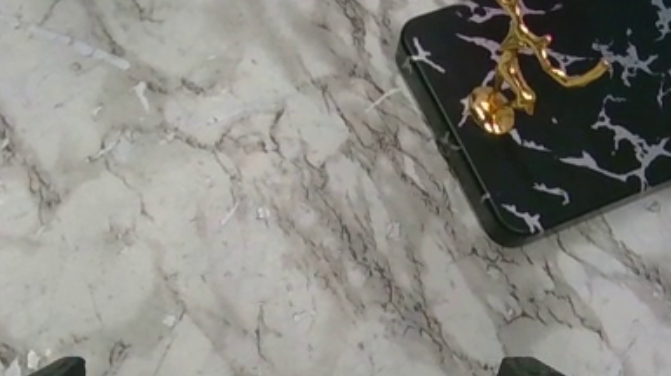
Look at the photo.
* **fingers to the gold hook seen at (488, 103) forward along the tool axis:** 22.1 centimetres
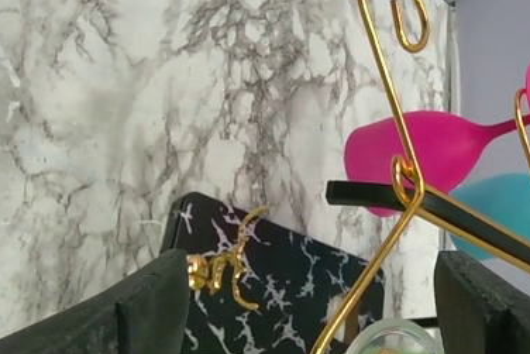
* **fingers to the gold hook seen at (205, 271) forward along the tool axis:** 16.9 centimetres
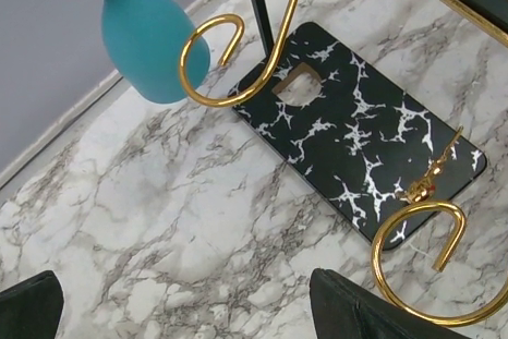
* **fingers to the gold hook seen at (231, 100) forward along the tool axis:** 11.2 centimetres
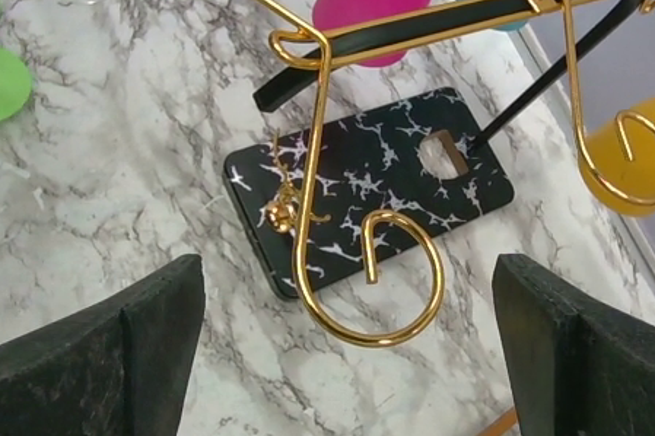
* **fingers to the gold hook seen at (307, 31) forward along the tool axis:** 13.2 centimetres
